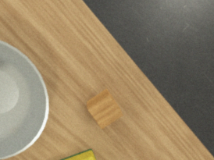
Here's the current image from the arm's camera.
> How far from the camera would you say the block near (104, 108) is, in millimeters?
The depth is 397 millimeters.
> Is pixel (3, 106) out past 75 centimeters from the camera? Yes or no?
no
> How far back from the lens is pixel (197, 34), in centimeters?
Roughly 43.3 centimeters from the viewpoint.
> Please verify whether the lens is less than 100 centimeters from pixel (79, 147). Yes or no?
yes
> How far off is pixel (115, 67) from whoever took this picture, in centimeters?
The camera is 42.9 centimeters from pixel (115, 67).
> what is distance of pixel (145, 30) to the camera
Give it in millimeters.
421 millimeters, roughly.
